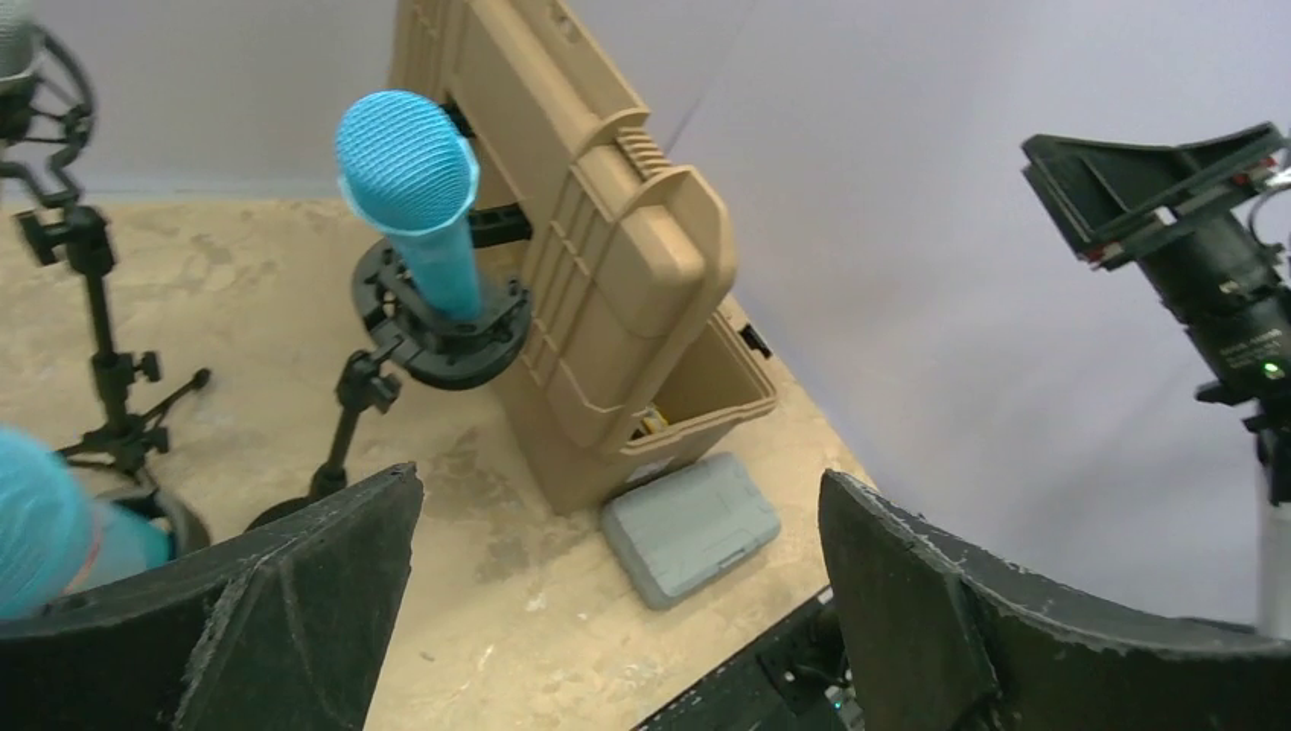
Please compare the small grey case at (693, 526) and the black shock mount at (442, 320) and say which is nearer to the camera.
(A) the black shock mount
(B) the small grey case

(A)

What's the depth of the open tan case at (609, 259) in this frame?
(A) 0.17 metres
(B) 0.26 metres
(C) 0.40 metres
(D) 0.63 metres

(C)

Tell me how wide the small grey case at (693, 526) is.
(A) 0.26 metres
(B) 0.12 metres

(B)

